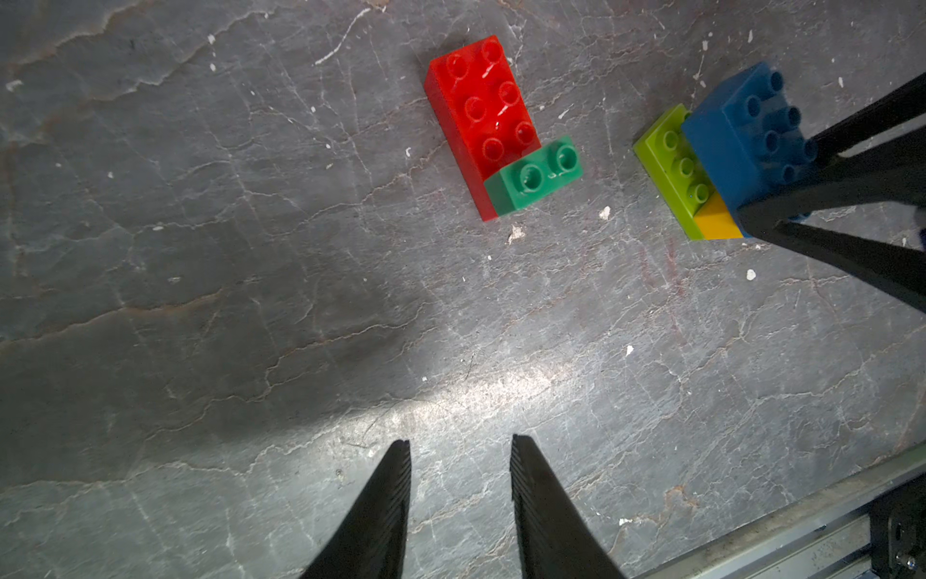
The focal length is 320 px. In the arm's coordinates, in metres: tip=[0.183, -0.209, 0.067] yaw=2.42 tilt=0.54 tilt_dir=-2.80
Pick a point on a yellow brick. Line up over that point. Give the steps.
Yellow brick: at (720, 220)
Going straight down, the gripper lands at: (426, 394)
Offset right in the image: about 0.146 m
Offset up in the image: about 0.078 m
Image right, in the arm's axes = (cos(yaw), sin(yaw)) = (cos(2.42), sin(2.42)) = (-0.751, 0.661)
Image up, in the arm's axes = (-sin(yaw), cos(yaw)) = (-0.661, -0.751)
Move = offset right * image right + offset up * image up = 0.146 * (-0.751, 0.661) + 0.078 * (-0.661, -0.751) = (-0.161, 0.038) m
Target = tip + move = (0.183, -0.209) + (-0.161, 0.038) = (0.022, -0.171) m
Length of the move = sqrt((-0.161)^2 + 0.038^2) = 0.165 m
Lined up to begin with (within 0.02 m)? 0.165 >= 0.02, so no
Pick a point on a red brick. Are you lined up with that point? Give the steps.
Red brick: at (477, 110)
Going straight down, the gripper lands at: (426, 394)
Offset right in the image: about 0.017 m
Offset up in the image: about 0.114 m
Image right, in the arm's axes = (cos(yaw), sin(yaw)) = (cos(2.42), sin(2.42)) = (-0.751, 0.661)
Image up, in the arm's axes = (-sin(yaw), cos(yaw)) = (-0.661, -0.751)
Move = offset right * image right + offset up * image up = 0.017 * (-0.751, 0.661) + 0.114 * (-0.661, -0.751) = (-0.088, -0.074) m
Target = tip + move = (0.183, -0.209) + (-0.088, -0.074) = (0.095, -0.283) m
Length of the move = sqrt((-0.088)^2 + (-0.074)^2) = 0.115 m
Lined up (within 0.02 m)? 0.115 >= 0.02, so no
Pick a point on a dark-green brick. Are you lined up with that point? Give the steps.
Dark-green brick: at (537, 177)
Going straight down, the gripper lands at: (426, 394)
Offset right in the image: about 0.032 m
Offset up in the image: about 0.084 m
Image right, in the arm's axes = (cos(yaw), sin(yaw)) = (cos(2.42), sin(2.42)) = (-0.751, 0.661)
Image up, in the arm's axes = (-sin(yaw), cos(yaw)) = (-0.661, -0.751)
Move = offset right * image right + offset up * image up = 0.032 * (-0.751, 0.661) + 0.084 * (-0.661, -0.751) = (-0.080, -0.042) m
Target = tip + move = (0.183, -0.209) + (-0.080, -0.042) = (0.103, -0.251) m
Length of the move = sqrt((-0.080)^2 + (-0.042)^2) = 0.090 m
Lined up (within 0.02 m)? 0.090 >= 0.02, so no
